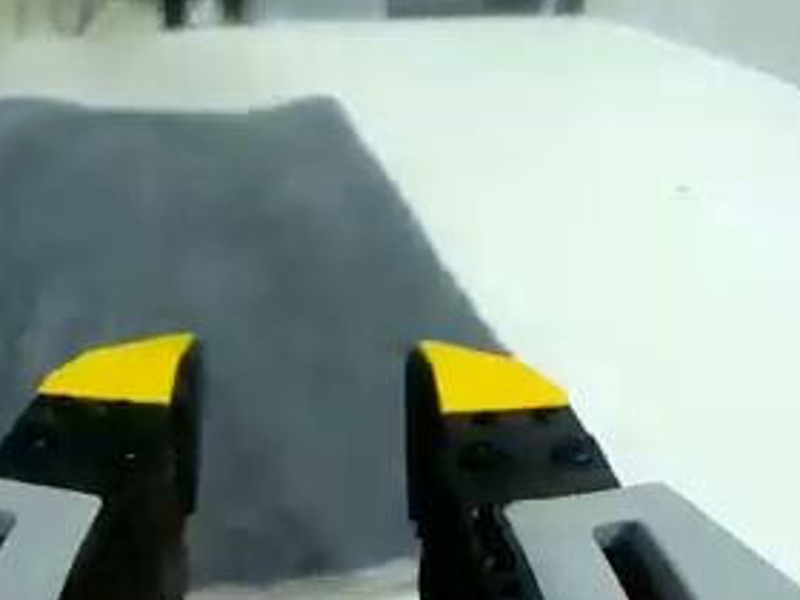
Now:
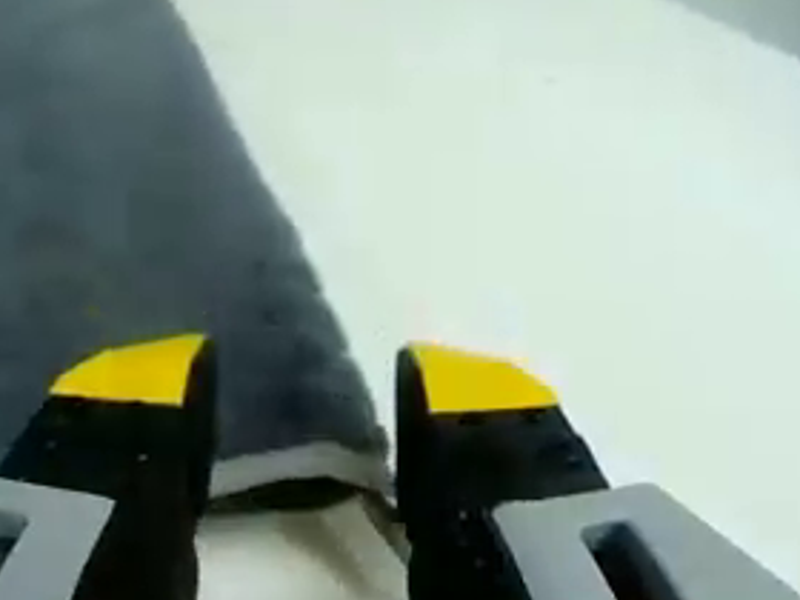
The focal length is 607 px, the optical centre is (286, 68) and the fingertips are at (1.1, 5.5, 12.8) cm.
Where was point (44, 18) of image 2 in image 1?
[246, 156]
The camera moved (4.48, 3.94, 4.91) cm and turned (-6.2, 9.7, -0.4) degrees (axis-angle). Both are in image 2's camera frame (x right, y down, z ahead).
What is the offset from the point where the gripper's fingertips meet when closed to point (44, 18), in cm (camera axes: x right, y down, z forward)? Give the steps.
Match in image 1: (246, 156)
Lens distortion: too large to triangulate
Depth by eye ≈ 29.6 cm
Right of the camera ≈ -12.6 cm
Down from the camera ≈ -2.6 cm
From the fingertips = (right, down, depth) − fingertips = (-12.6, -2.6, 29.6) − (1.1, 5.5, 12.8) = (-13.7, -8.1, 16.8) cm
Would closing now pinch that exact spot? no
